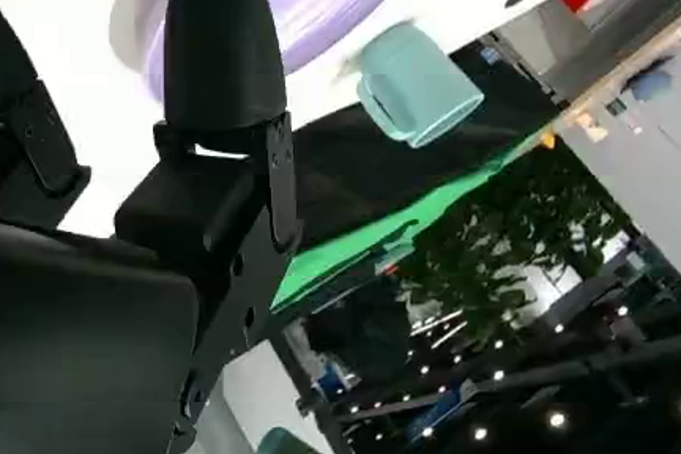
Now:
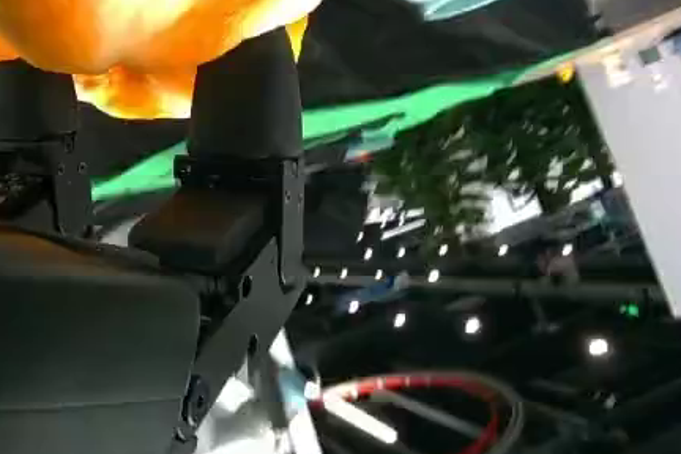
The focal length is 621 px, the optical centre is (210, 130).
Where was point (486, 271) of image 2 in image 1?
[549, 356]
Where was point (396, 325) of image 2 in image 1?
[478, 440]
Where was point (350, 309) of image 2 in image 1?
[424, 434]
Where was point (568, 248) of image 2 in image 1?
[623, 309]
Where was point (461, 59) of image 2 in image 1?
[450, 160]
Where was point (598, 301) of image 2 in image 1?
[677, 355]
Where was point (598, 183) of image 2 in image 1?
[623, 235]
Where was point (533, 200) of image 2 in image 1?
[568, 268]
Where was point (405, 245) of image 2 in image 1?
[458, 349]
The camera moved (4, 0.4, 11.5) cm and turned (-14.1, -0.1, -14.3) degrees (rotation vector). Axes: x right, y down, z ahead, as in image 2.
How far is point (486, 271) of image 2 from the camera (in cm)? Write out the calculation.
Match in image 1: (549, 356)
Lens distortion: small
With the camera's turn undone = (549, 356) rotated by (14.1, 0.1, 14.3) degrees = (483, 266)
Disparity in y = 266 - 271 = -5 px, too small to triangulate
Depth: about 418.1 cm
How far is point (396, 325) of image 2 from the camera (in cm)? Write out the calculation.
Match in image 1: (478, 440)
Lens distortion: small
With the camera's turn undone = (478, 440) rotated by (14.1, 0.1, 14.3) degrees = (395, 318)
Disparity in y = 318 - 325 = -7 px, too small to triangulate
Depth: about 434.5 cm
